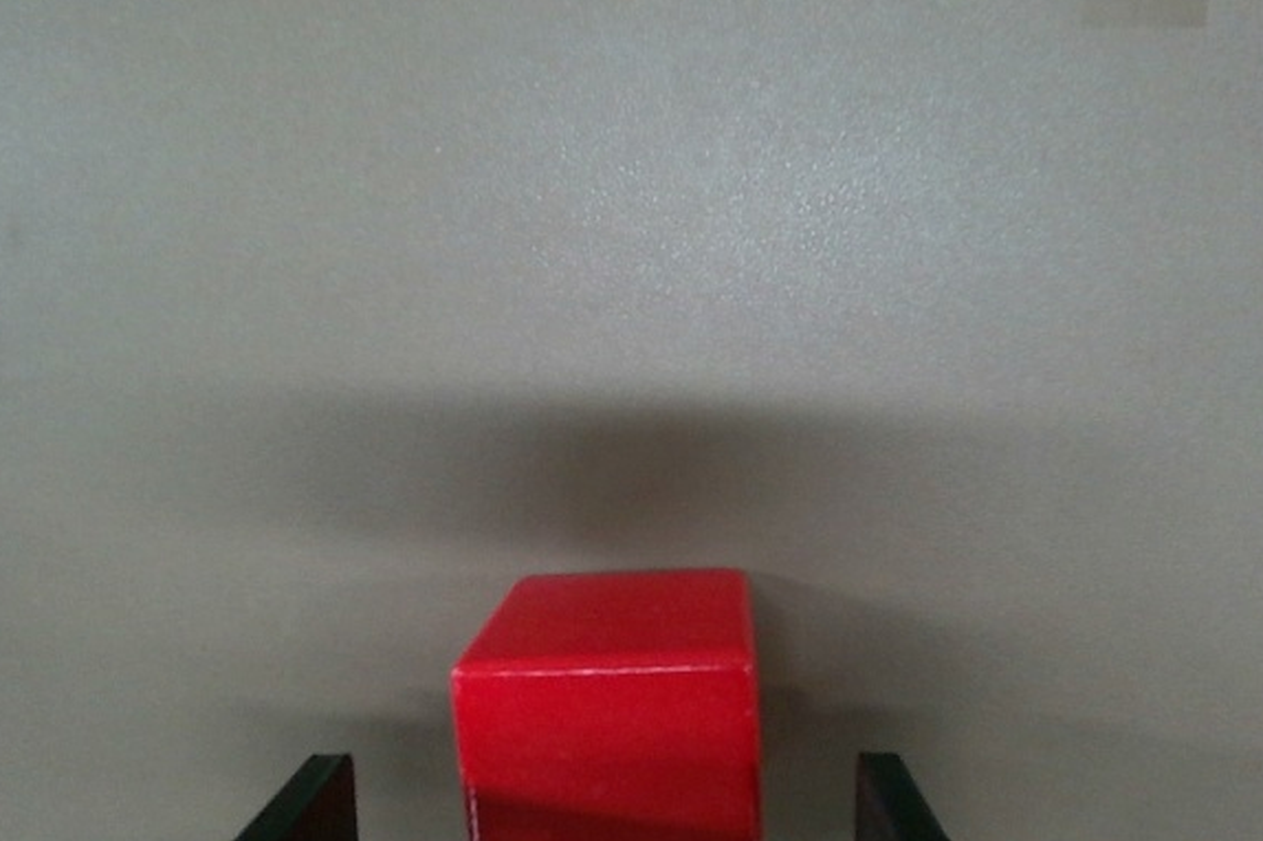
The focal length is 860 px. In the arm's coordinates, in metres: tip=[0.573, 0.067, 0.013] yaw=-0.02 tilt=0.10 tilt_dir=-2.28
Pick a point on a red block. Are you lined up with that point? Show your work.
Red block: pixel (606, 685)
Spot straight below the gripper: (606, 774)
Offset right in the picture ≈ 0.003 m
Offset up in the picture ≈ 0.029 m
Picture right, in the arm's axes = (cos(yaw), sin(yaw)) = (cos(-0.02), sin(-0.02)) = (1.000, -0.020)
Picture up, in the arm's axes = (-sin(yaw), cos(yaw)) = (0.020, 1.000)
Move = offset right * picture right + offset up * picture up = 0.003 * (1.000, -0.020) + 0.029 * (0.020, 1.000) = (0.004, 0.029) m
New position = tip + move = (0.573, 0.067) + (0.004, 0.029) = (0.577, 0.096) m
Length of the move = sqrt(0.004^2 + 0.029^2) = 0.029 m
Lined up (within 0.02 m)? 0.029 >= 0.02, so no
